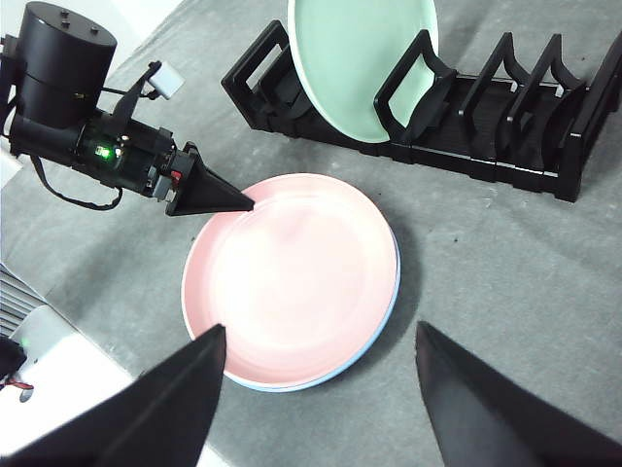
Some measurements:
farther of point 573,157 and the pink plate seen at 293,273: the pink plate seen at 293,273
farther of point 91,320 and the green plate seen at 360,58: point 91,320
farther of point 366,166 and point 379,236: point 366,166
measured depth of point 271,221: 0.462 m
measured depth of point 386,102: 0.423 m
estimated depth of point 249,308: 0.424 m
